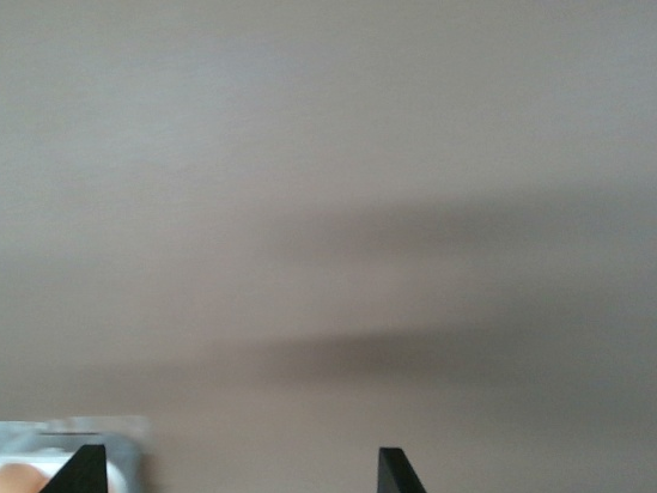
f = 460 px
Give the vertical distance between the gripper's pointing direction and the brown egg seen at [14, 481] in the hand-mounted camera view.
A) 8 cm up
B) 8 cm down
B
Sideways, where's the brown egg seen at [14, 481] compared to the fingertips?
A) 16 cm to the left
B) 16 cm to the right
A
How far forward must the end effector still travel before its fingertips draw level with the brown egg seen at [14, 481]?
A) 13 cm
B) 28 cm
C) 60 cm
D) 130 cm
A
